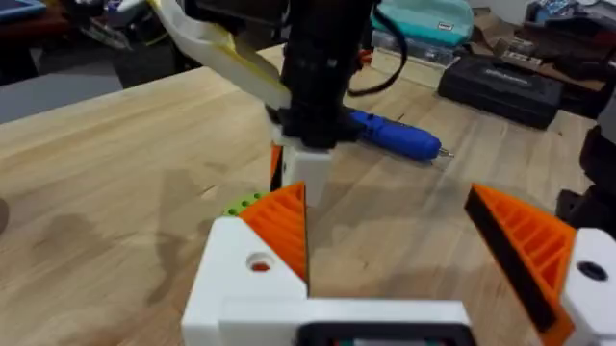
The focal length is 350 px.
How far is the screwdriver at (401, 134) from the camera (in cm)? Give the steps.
Physical span ≈ 4.5 cm
Opposite edges: (395, 152), (405, 124)
Apparent span = √((405 − 395)² + (152 − 124)²) = 30 px
Depth = focal length × physical span / apparent span = 350 × 4.5 / 30 = 52.5 cm
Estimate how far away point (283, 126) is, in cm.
27.0
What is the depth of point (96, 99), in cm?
58.9
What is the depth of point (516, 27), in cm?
118.4
